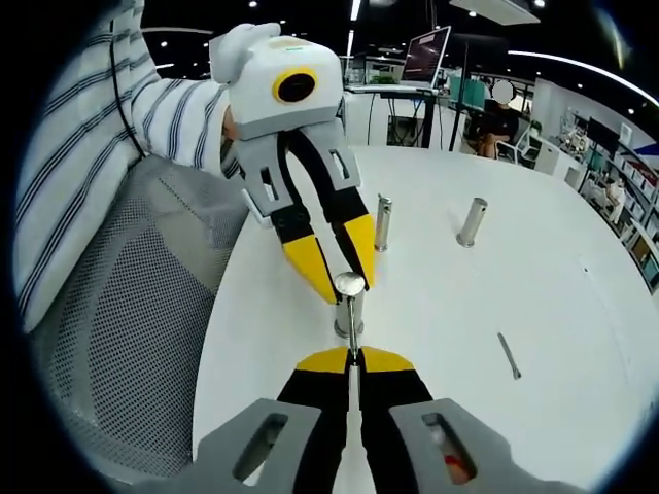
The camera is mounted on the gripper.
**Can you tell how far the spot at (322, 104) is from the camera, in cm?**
The spot at (322, 104) is at a depth of 12.1 centimeters.

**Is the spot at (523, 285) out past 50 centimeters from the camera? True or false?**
false

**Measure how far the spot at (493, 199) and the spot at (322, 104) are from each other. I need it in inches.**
Measured in 3D, the distance from the spot at (493, 199) to the spot at (322, 104) is 15.5 inches.

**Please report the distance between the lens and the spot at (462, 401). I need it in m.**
In camera coordinates, the spot at (462, 401) has a depth of 0.126 meters.

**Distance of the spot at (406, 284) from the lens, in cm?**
Along the camera's viewing axis, the spot at (406, 284) is 21.7 centimeters out.

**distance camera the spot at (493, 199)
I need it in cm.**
The spot at (493, 199) lies at roughly 35.6 centimeters from the camera.

